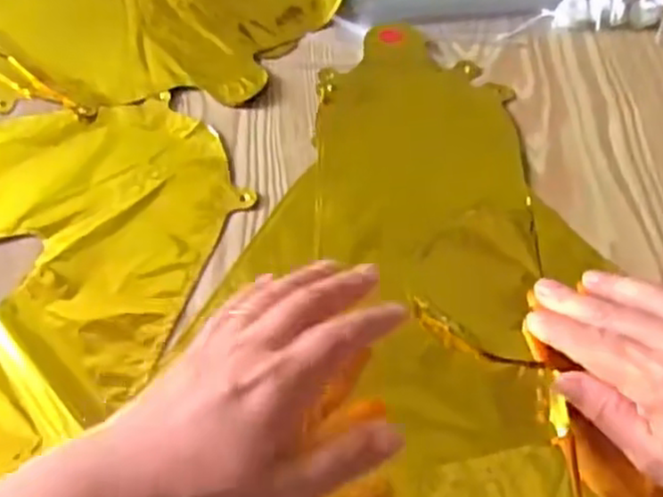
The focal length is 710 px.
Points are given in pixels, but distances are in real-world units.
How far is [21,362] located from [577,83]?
1.299 feet

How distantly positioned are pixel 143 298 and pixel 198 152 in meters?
0.112

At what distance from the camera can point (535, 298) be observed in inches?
15.45

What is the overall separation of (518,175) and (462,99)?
0.071 metres

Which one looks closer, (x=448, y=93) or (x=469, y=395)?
(x=469, y=395)

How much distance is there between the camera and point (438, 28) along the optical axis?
1.760ft

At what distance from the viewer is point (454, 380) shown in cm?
37.4

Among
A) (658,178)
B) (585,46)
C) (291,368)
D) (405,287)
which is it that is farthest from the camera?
(585,46)

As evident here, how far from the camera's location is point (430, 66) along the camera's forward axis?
0.502 m

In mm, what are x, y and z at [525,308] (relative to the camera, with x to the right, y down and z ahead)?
(104, 33, 396)

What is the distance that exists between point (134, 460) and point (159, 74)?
0.323 meters

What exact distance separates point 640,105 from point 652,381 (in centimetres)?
23.7

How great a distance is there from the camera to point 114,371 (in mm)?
371

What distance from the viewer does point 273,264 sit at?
16.11 inches

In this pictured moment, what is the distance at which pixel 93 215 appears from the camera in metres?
0.432

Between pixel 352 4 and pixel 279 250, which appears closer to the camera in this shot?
pixel 279 250

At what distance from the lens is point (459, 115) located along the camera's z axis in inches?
18.78

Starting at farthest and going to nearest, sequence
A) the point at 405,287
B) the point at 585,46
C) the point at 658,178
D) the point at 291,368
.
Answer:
the point at 585,46 > the point at 658,178 > the point at 405,287 > the point at 291,368

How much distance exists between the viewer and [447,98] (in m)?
0.484

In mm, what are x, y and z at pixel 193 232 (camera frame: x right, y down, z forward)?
(-84, -9, 421)

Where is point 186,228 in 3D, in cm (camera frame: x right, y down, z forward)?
(-8.9, -1.2, 42.2)

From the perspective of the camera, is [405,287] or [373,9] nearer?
[405,287]

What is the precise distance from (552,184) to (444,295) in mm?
103
